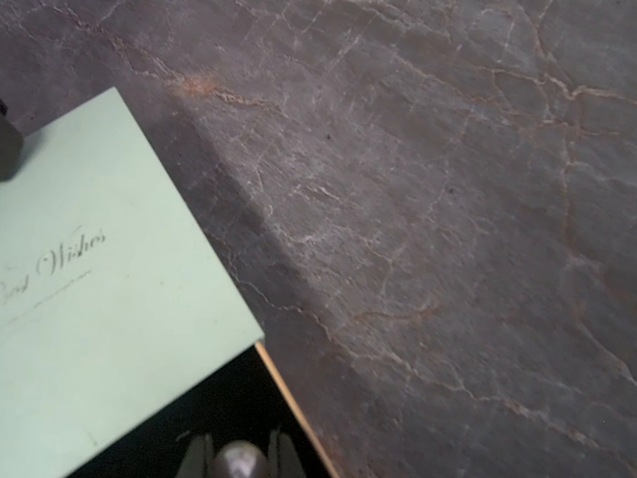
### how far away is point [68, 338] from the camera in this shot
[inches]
3.7 in

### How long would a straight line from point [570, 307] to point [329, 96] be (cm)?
10.7 cm

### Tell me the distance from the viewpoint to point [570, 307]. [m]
0.148 m

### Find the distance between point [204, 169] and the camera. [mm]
150 mm

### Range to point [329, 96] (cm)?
16.6 cm

